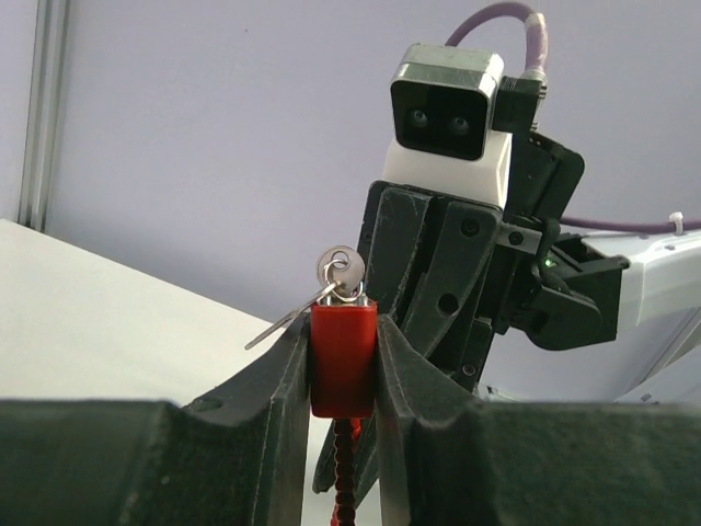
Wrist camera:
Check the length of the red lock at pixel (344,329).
Best guess, 0.032 metres.
